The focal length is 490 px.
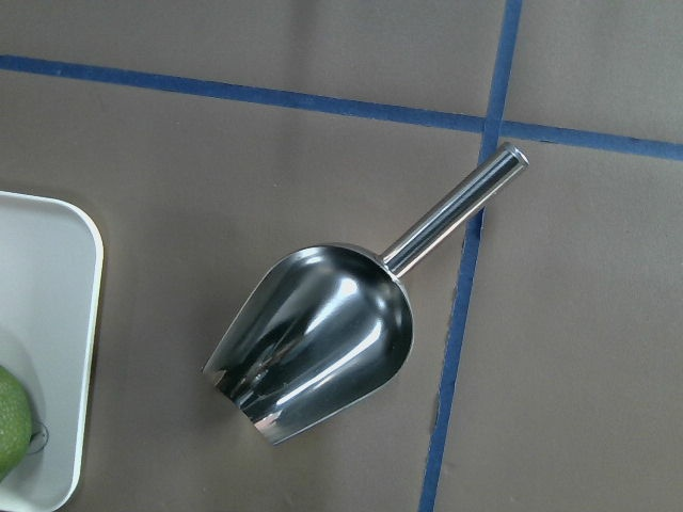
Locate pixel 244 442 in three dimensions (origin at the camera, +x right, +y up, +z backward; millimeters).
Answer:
(-69, -132, -345)

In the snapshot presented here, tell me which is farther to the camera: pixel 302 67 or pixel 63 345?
pixel 63 345

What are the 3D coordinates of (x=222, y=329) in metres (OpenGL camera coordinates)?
(-0.083, -0.051, -0.340)

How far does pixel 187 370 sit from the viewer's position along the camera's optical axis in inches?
13.52

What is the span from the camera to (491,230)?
32.2cm

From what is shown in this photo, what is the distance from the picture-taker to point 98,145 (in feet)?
1.093

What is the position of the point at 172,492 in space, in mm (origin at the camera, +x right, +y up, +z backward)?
(-122, -170, -352)

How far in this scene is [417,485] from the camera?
0.340m

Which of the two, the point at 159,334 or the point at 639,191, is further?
the point at 159,334

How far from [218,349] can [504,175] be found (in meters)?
0.206

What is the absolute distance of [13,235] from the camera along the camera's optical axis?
1.108ft

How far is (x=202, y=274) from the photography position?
337 millimetres

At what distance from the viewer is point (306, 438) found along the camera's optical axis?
0.343m

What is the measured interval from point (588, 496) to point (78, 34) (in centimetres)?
46.3

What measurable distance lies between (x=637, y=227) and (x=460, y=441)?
0.597 feet

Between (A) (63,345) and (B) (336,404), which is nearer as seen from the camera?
(B) (336,404)

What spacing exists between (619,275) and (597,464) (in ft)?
0.422

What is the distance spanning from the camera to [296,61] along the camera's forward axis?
0.321m

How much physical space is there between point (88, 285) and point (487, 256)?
0.887ft

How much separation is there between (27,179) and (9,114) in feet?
0.149

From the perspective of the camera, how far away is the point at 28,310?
0.342m
